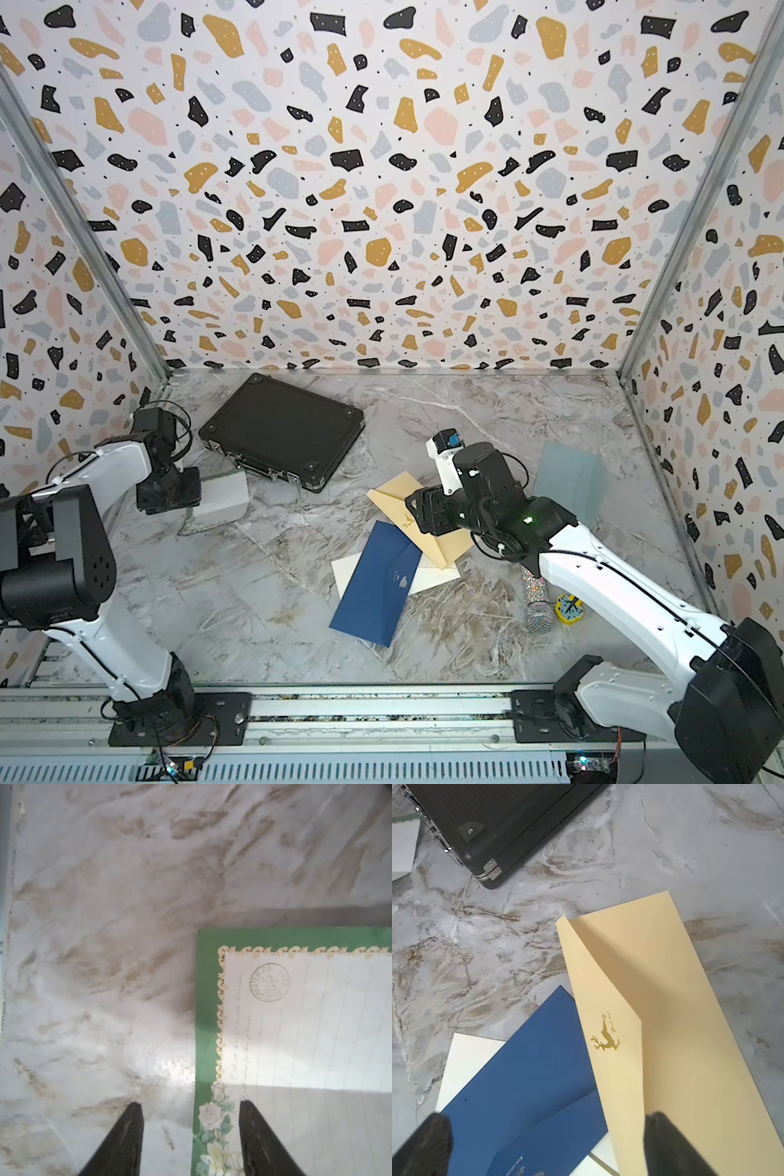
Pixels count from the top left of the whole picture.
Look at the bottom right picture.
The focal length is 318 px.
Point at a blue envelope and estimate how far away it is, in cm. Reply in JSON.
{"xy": [523, 1073], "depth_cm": 28.3}
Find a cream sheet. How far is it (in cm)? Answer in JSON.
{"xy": [467, 1064], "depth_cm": 30.8}
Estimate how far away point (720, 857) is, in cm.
29.1
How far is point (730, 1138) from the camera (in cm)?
22.3
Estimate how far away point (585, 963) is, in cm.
26.3
